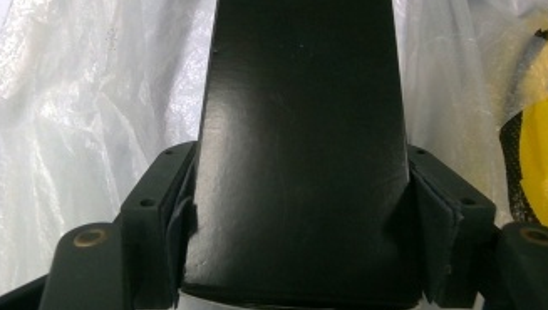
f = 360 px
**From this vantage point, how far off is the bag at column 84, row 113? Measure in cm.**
It's about 14.2 centimeters away.

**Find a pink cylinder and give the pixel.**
This photo doesn't show any pink cylinder.

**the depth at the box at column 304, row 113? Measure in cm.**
The box at column 304, row 113 sits about 9.5 centimeters away.

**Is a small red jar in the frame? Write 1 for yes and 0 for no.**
0

